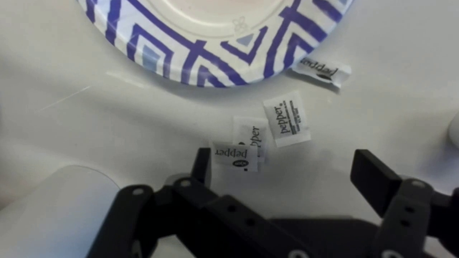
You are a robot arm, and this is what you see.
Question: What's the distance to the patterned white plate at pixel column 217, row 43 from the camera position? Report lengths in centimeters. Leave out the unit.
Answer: 15.9

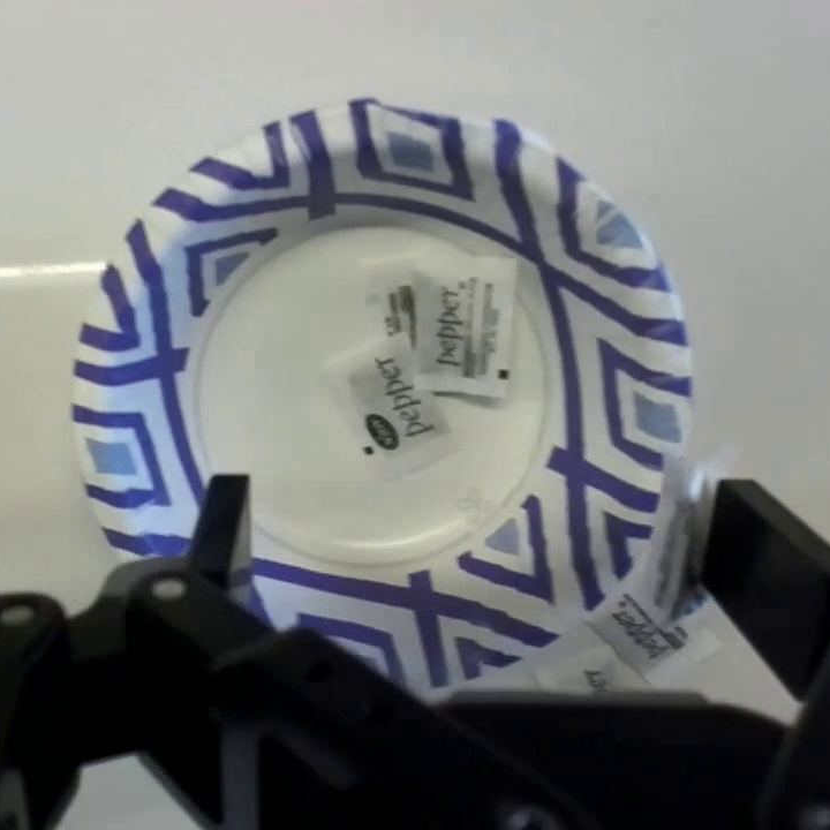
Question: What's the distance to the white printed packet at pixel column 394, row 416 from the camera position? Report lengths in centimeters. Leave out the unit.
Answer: 23.7

